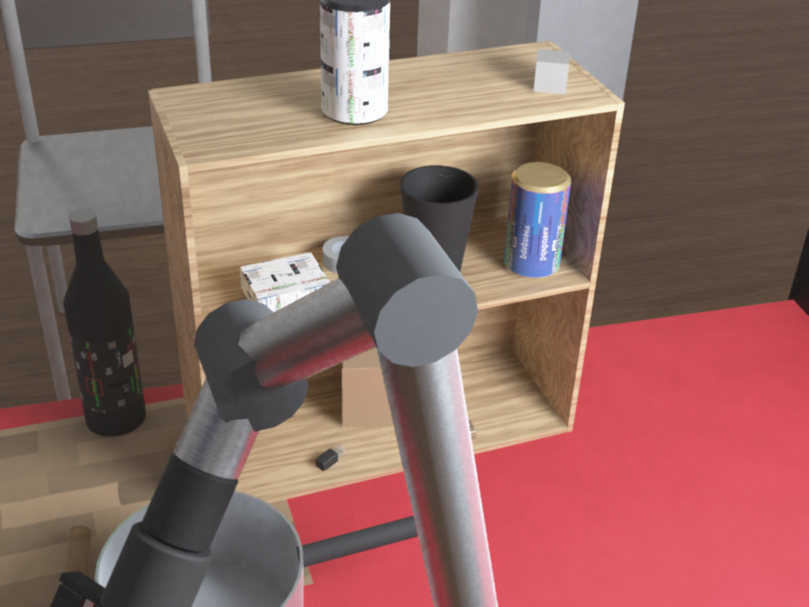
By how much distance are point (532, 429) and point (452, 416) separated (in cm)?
77.7

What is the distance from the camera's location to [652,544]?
1.259 meters

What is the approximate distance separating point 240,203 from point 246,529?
36.2 cm

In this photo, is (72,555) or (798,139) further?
(798,139)

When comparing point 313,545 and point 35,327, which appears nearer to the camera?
point 313,545

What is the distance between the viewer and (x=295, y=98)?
1.128 metres

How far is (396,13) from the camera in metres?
4.294

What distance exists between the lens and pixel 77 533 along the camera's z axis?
1213 millimetres

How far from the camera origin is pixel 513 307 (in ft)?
4.873

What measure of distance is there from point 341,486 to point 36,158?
1.335 meters

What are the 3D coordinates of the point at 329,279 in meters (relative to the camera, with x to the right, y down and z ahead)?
(-0.086, -0.028, 1.262)

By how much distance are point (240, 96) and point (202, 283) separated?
233mm

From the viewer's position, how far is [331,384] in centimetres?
144.9

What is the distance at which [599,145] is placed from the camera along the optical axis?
1.194m

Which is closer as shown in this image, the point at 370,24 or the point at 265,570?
the point at 370,24

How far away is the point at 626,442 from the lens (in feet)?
4.583

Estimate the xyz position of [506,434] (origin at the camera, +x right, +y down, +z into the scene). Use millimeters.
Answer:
(130, 166, 1391)
